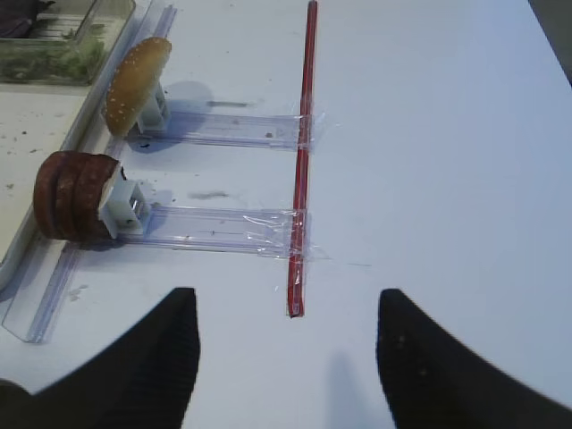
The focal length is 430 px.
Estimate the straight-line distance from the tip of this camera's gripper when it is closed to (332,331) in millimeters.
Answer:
184

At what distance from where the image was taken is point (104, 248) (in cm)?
32.9

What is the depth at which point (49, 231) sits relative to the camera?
29.6cm

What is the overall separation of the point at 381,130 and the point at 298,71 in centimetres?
11.5

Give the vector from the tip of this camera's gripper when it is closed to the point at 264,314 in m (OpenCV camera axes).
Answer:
(-0.016, 0.045, 0.180)

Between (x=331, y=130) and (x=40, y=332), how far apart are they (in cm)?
27.9

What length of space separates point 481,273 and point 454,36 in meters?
0.30

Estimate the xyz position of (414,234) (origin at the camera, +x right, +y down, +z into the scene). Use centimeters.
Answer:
(9.8, 2.6, 34.0)

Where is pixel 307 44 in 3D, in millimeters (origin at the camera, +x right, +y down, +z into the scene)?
(22, -175, 487)

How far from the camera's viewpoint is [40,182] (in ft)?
0.94

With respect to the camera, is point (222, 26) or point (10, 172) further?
point (222, 26)

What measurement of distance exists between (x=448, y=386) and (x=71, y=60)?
43.7 centimetres

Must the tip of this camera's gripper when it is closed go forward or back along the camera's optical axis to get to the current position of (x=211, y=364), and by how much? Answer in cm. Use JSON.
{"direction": "back", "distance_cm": 3.0}

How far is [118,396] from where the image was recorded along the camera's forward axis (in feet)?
0.23

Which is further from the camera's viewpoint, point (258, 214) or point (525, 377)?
point (258, 214)

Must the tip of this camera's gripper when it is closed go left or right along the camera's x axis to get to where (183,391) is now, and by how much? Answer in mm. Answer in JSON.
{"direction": "left", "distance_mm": 17}

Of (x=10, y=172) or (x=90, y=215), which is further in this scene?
(x=10, y=172)

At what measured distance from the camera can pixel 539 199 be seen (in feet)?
1.19

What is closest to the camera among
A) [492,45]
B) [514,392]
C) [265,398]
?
[514,392]

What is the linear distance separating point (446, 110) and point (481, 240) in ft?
0.48

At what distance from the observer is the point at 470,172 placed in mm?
378

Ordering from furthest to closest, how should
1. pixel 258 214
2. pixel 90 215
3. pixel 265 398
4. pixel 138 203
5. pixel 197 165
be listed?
pixel 197 165
pixel 258 214
pixel 138 203
pixel 90 215
pixel 265 398

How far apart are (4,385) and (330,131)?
31.0cm

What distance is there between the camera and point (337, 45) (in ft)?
1.60

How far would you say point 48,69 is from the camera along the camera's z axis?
0.42 m

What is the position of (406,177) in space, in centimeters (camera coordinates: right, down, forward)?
(10.1, -2.0, 37.4)

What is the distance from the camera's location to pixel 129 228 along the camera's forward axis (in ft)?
1.06
